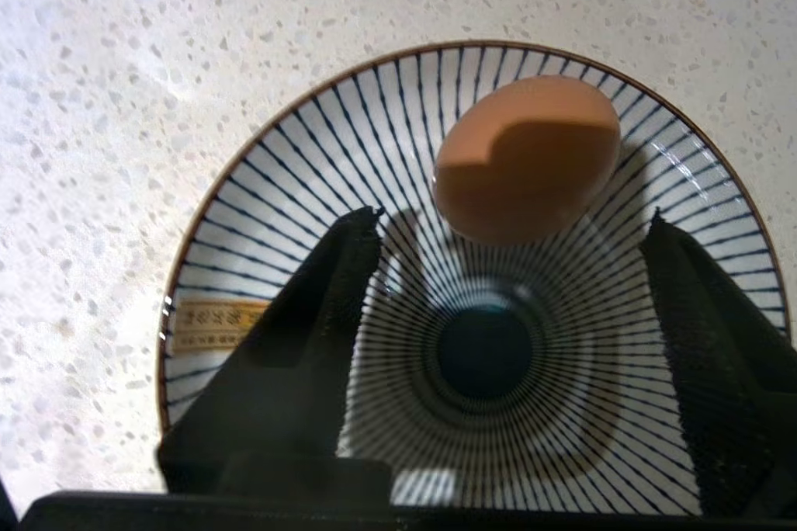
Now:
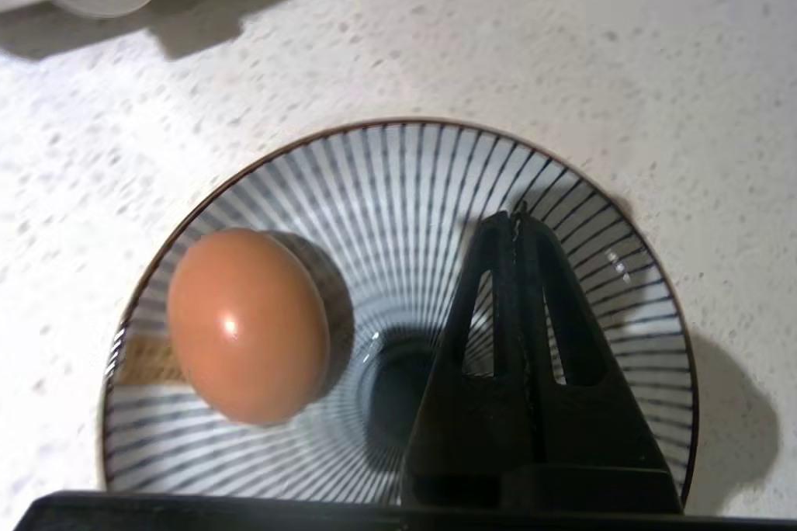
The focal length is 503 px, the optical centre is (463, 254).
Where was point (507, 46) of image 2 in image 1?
out of view
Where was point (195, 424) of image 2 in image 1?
hidden
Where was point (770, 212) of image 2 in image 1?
out of view
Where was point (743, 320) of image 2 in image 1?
out of view
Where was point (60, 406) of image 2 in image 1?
[87, 347]
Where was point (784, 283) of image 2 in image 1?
out of view
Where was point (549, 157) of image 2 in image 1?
[622, 82]
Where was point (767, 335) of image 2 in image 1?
out of view
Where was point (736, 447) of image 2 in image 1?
out of view
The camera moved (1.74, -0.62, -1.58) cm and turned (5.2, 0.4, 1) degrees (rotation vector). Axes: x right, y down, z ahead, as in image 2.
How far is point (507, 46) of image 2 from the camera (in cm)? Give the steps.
Same point in image 1: out of view, so can't triangulate
Depth by eye ≈ 20.8 cm
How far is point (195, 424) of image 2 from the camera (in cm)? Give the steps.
Same point in image 1: hidden, so can't triangulate
Depth by eye ≈ 15.6 cm
